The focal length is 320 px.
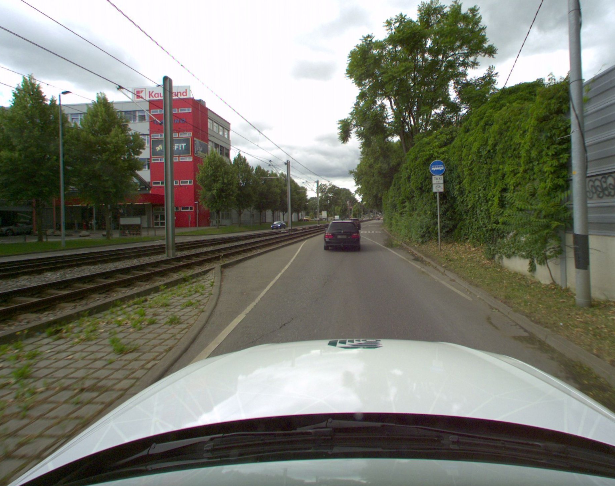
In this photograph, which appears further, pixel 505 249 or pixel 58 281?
pixel 58 281

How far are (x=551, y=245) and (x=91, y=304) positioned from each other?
27.2ft

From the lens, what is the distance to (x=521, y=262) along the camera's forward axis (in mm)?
6975

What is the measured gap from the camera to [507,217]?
19.8 feet

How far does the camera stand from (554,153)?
5222 mm

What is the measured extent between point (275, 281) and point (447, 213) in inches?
340

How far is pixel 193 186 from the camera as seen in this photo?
58.5m

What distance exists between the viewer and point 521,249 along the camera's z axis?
6.91 m

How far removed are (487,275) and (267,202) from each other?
64301mm

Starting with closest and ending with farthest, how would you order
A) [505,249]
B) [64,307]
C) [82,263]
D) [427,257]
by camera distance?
[64,307]
[505,249]
[427,257]
[82,263]

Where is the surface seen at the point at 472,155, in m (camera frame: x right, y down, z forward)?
(4.44, -2.29, 8.00)

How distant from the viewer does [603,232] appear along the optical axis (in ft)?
14.6

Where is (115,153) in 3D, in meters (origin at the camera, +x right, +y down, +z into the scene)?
(-16.47, -7.81, 30.17)

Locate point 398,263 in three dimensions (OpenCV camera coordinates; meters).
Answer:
(3.07, 0.68, 10.54)

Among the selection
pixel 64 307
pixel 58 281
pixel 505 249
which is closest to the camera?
pixel 64 307

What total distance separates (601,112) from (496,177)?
9.14 ft

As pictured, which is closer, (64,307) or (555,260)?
(555,260)

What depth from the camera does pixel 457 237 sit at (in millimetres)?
12681

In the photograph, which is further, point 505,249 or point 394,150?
point 394,150

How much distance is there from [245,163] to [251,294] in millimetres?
55865

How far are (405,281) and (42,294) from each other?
7873mm

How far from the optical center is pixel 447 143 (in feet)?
42.1

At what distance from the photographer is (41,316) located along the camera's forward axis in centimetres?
554
